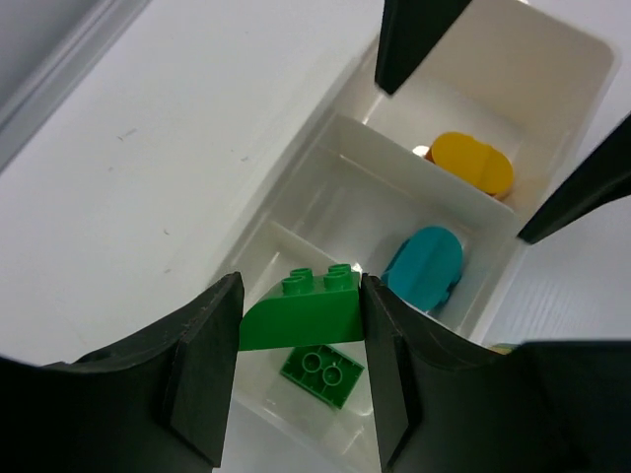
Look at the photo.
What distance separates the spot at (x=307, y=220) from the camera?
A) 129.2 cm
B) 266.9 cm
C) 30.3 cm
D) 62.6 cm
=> C) 30.3 cm
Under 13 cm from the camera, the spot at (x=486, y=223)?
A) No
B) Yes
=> A) No
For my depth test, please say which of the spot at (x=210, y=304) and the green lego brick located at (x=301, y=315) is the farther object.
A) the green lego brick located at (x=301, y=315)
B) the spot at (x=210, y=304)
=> A) the green lego brick located at (x=301, y=315)
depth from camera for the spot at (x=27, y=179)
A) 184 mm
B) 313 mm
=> B) 313 mm
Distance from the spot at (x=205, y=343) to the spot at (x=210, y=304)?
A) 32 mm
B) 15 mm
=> B) 15 mm
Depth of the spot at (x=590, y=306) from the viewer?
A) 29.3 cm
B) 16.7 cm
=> A) 29.3 cm
